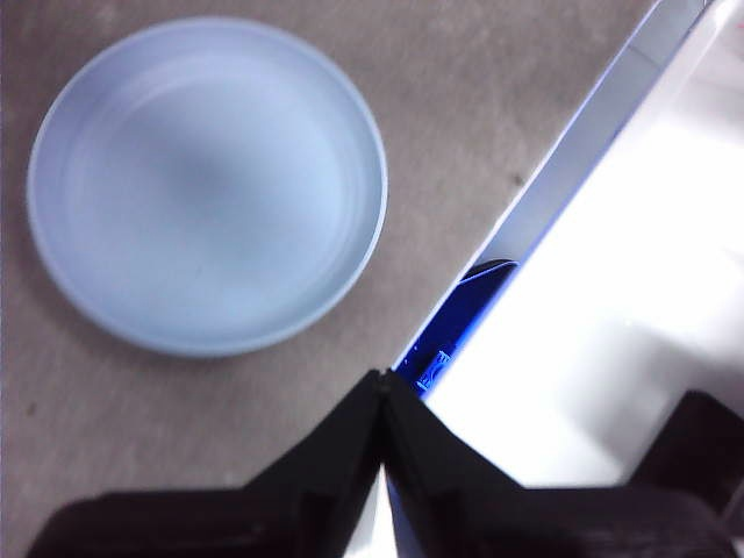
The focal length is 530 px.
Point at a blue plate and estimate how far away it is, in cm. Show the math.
Position in the image: (207, 185)
Opposite edges: (27, 187), (386, 187)
Apparent size = 386 − 27 = 359 px
Real size ≈ 20.2 cm
Distance from the camera = focal length × real size ÷ apparent size = 530 × 20.2 ÷ 359 = 29.8 cm
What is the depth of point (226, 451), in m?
0.307
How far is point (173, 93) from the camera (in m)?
0.331
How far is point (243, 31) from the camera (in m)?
0.327
